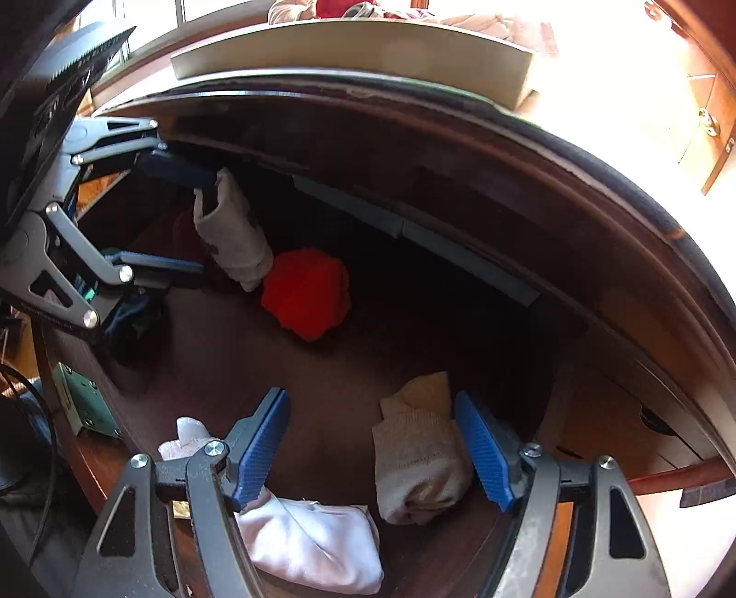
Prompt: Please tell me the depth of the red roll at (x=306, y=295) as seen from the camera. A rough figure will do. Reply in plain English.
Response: Estimated at 230 mm.

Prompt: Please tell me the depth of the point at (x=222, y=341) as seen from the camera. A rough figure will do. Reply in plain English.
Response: Estimated at 247 mm.

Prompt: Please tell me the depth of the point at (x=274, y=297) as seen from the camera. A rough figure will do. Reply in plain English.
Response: Estimated at 232 mm.

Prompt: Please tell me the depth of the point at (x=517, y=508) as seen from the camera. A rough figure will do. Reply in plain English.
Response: Estimated at 60 mm.

